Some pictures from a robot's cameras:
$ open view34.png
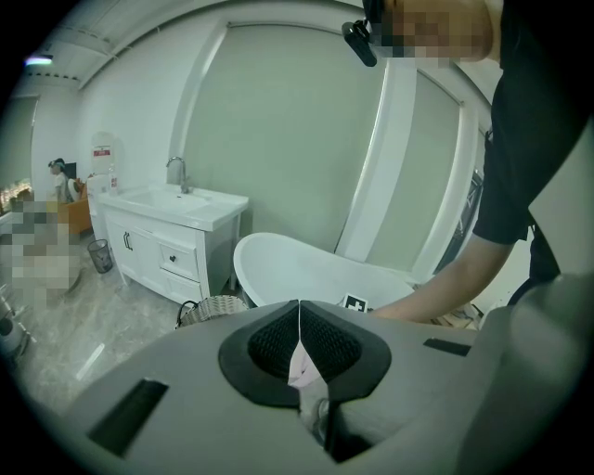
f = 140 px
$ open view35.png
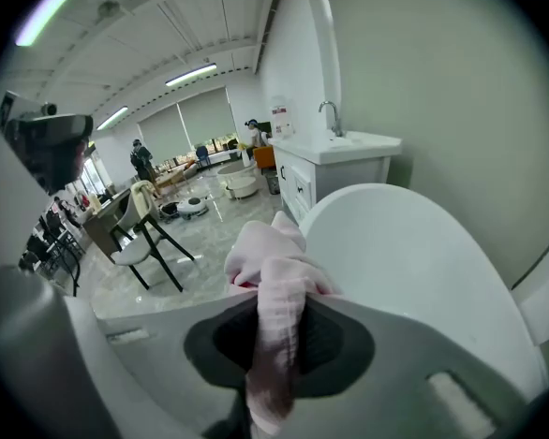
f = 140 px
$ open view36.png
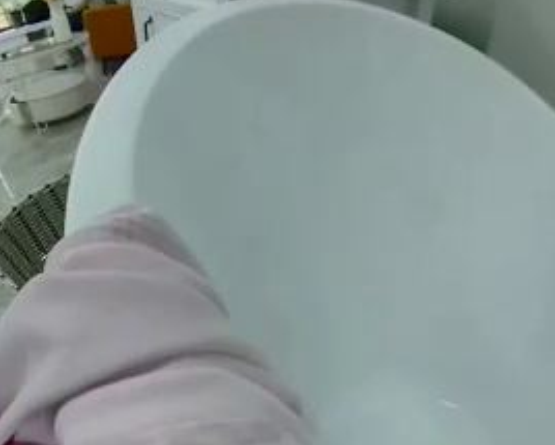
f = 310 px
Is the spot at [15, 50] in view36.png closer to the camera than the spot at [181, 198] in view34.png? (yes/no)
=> no
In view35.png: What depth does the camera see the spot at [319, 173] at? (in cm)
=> 57.5 cm
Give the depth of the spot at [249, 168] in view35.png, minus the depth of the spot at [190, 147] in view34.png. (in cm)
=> 95.7 cm
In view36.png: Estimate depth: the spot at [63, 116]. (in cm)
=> 164.2 cm
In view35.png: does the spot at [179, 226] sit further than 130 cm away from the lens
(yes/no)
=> yes
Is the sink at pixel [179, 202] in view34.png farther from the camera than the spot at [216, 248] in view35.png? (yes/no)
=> no
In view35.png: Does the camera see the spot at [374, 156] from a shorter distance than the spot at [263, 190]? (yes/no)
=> yes
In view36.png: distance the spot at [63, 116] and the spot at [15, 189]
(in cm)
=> 71.0 cm
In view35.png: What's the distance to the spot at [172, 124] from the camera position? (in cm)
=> 388.7 cm
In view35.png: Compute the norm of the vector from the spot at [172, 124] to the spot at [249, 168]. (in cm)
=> 464.6 cm
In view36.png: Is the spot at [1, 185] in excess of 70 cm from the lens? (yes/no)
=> yes
